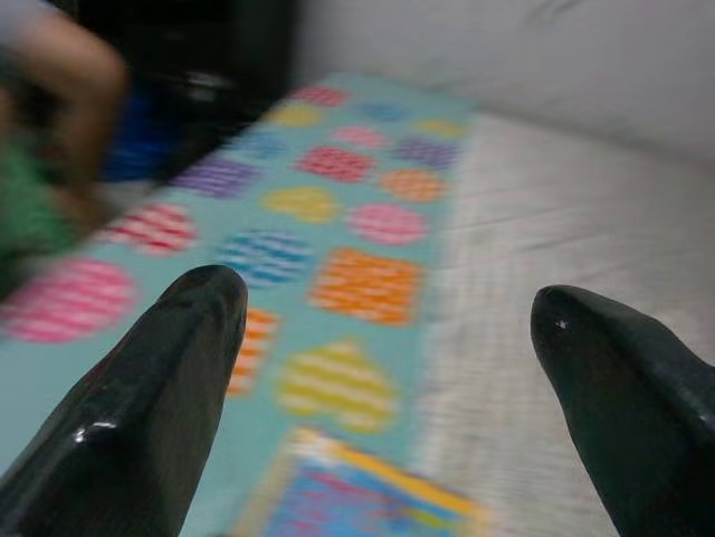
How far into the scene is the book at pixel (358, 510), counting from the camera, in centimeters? 39.8 centimeters
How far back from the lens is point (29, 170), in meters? 1.029 meters
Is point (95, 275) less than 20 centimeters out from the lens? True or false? false
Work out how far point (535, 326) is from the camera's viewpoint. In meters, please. 0.104 meters
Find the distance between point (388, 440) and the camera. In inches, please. 18.4 inches
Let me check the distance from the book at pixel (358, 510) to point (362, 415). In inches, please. 4.1 inches
